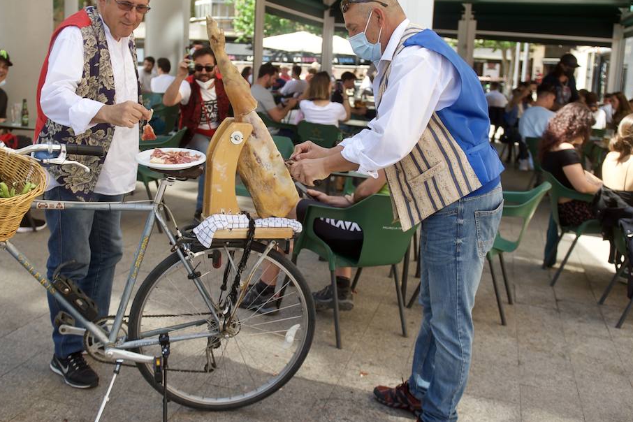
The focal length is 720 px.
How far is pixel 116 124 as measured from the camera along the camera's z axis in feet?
9.24

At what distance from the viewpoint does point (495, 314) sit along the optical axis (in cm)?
480

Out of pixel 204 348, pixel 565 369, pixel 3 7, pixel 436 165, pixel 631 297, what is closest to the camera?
pixel 436 165

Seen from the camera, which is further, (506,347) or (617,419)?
(506,347)

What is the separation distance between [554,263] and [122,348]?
13.4 feet

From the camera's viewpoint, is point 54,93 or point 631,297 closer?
point 54,93

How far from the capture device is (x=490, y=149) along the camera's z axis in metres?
2.88

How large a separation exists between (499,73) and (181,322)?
171 ft

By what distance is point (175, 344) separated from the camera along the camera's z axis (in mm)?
3162

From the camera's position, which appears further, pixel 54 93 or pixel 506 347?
pixel 506 347

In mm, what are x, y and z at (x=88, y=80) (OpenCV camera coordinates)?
(-974, -556, 3007)

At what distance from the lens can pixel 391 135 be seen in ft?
8.34

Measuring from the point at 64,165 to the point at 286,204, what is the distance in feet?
3.18

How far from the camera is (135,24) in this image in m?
3.05

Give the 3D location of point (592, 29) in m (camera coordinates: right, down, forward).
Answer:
(6.05, -3.99, 15.73)

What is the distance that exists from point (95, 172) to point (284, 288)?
99 centimetres

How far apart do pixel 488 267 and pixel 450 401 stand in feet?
9.66

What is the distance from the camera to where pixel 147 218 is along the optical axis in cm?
303

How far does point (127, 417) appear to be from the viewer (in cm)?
316

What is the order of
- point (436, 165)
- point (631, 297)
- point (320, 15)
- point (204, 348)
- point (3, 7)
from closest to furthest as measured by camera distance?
point (436, 165) → point (204, 348) → point (631, 297) → point (3, 7) → point (320, 15)

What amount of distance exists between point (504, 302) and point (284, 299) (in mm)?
2326

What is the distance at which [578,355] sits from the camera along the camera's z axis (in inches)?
166

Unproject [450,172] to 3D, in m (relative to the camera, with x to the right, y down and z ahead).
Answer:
(0.50, -0.14, 2.71)
